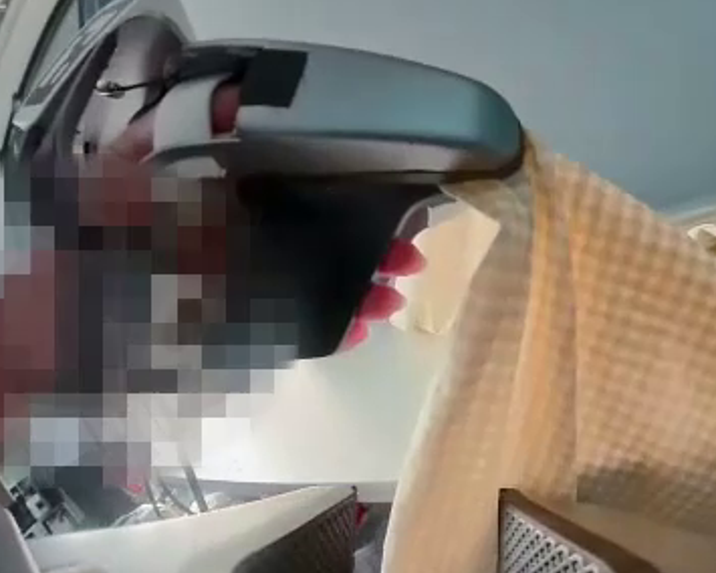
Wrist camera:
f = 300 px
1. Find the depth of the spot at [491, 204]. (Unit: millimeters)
90 mm.
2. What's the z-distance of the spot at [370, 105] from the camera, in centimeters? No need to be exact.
The depth is 7 cm.
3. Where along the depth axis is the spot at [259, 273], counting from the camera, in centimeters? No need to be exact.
Around 9 cm.
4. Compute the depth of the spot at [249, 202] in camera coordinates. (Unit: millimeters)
Close to 88 mm.
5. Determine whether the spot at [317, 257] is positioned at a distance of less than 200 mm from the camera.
yes
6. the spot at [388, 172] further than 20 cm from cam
no
